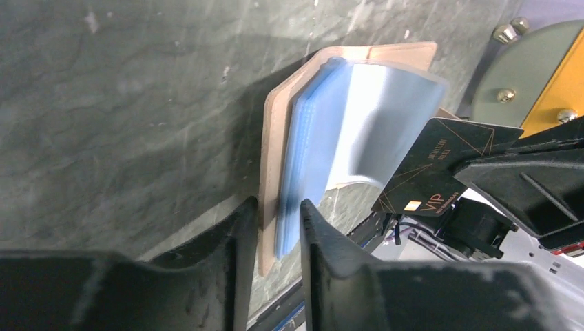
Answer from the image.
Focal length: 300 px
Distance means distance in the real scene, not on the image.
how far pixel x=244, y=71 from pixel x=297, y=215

7 cm.

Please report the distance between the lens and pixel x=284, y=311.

30 cm.

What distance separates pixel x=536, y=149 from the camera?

16 cm.

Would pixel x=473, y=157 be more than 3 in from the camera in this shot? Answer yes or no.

Yes.

